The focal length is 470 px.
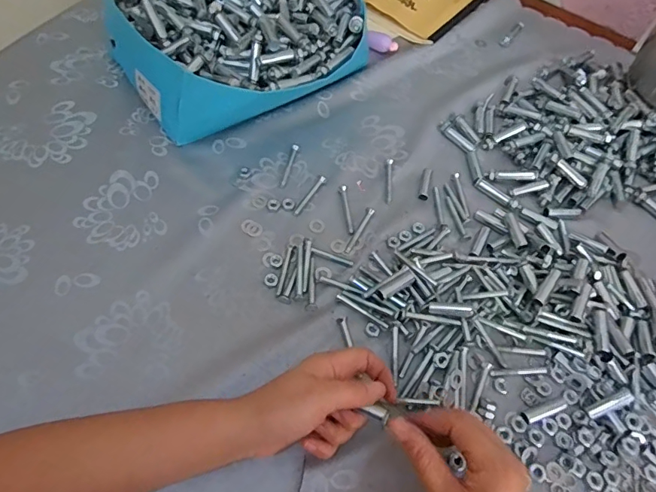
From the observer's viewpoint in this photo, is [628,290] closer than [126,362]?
No

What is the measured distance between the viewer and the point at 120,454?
0.311 meters

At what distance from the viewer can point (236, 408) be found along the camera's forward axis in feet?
1.060

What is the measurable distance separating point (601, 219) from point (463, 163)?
0.164 meters

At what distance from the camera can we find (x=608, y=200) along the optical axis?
0.553 m

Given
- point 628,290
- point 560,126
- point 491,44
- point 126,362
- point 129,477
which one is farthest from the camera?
point 491,44

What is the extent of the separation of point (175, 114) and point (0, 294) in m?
0.243

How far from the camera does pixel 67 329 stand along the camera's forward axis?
0.402 metres

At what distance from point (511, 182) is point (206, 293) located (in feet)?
1.177

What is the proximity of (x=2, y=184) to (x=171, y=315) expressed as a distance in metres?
0.232

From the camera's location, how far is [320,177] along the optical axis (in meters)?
0.517

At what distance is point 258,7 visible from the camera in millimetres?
534

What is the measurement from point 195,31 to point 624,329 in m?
0.531

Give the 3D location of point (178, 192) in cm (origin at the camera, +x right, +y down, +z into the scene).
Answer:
(-16.0, -5.7, 49.2)

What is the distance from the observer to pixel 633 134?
580 millimetres

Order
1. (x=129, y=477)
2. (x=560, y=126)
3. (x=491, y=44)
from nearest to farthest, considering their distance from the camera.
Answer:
(x=129, y=477) < (x=560, y=126) < (x=491, y=44)

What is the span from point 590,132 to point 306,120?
0.334 m

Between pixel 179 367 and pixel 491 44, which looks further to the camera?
pixel 491 44

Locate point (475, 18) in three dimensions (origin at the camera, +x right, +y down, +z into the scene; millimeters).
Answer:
(212, -328, 688)

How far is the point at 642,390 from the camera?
430mm

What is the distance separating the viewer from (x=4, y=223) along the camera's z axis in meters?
0.442

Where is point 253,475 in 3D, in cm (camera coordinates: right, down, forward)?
(-5.9, 17.9, 36.4)
